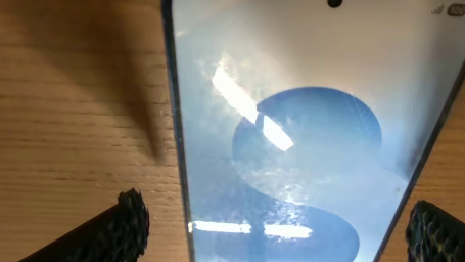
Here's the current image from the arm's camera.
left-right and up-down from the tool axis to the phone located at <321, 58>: right: 1.2 cm, up: 4.7 cm
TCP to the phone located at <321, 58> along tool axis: 0.6 cm
